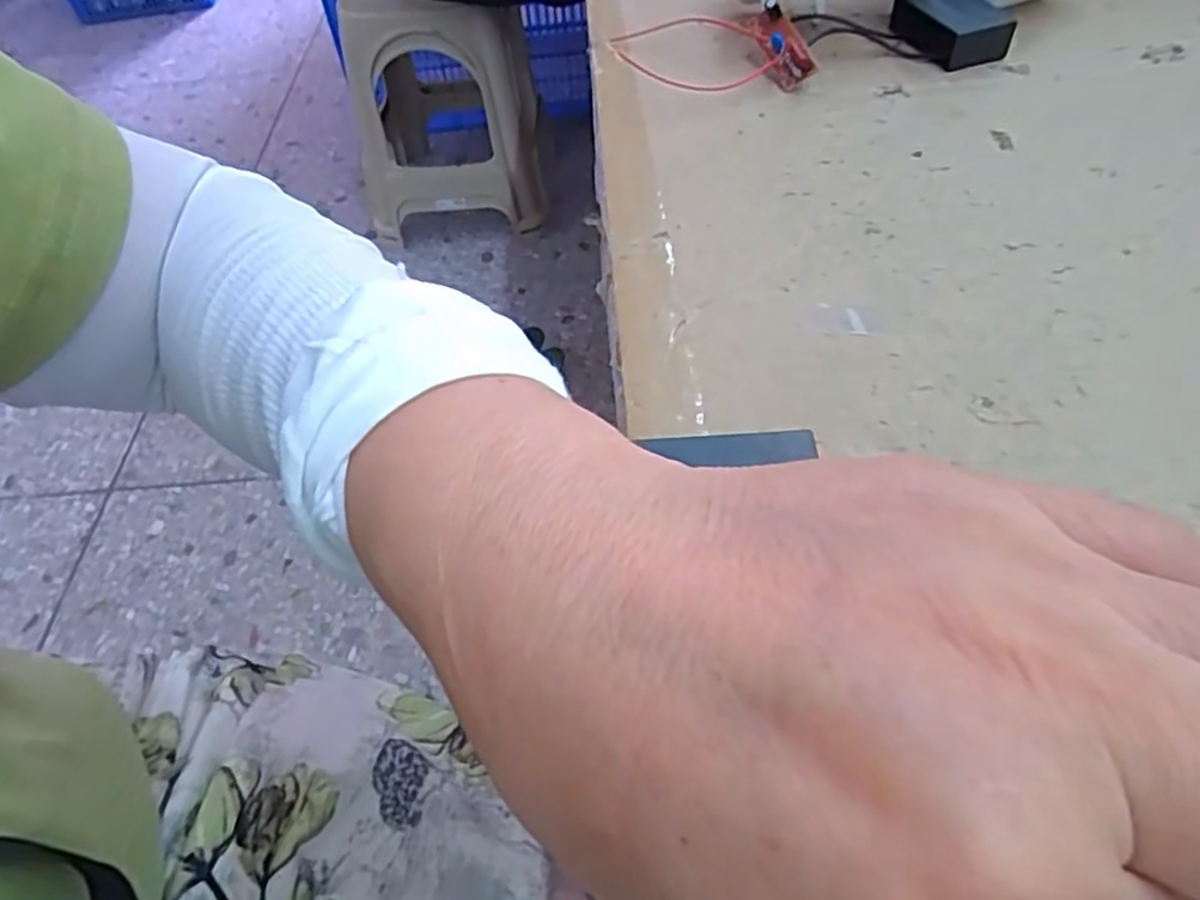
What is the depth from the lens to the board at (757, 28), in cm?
34.9
